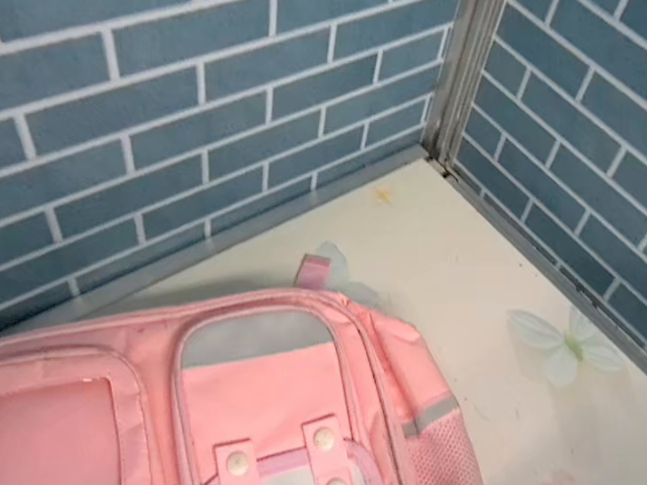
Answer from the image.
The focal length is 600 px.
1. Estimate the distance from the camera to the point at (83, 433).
39.5 cm.
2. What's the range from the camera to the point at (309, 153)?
61.0 cm.
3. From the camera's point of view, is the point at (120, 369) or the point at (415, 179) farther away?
The point at (415, 179).
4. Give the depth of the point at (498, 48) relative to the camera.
59.9 cm.
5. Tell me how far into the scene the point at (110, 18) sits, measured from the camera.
39.2 cm.
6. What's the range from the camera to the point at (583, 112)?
54.2 cm.
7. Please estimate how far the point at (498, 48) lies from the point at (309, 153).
22.1 cm.
